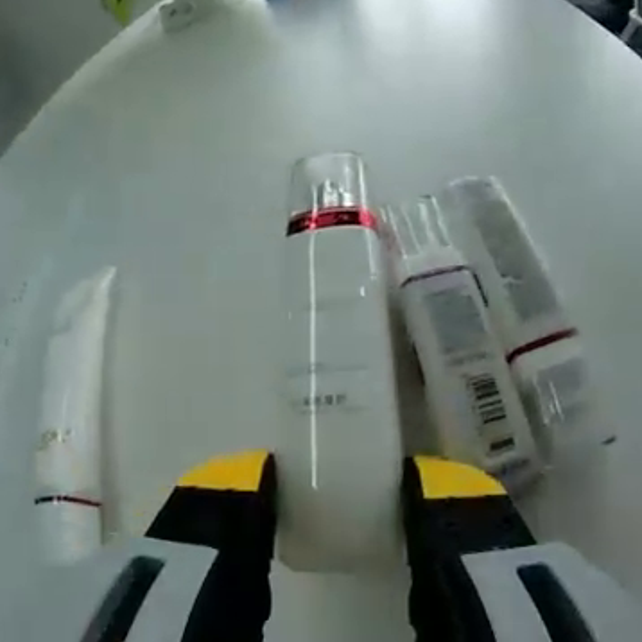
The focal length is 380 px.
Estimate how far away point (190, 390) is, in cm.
17.3
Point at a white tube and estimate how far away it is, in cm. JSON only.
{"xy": [339, 443], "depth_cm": 9.4}
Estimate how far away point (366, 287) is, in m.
0.119
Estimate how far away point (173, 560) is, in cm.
5.3
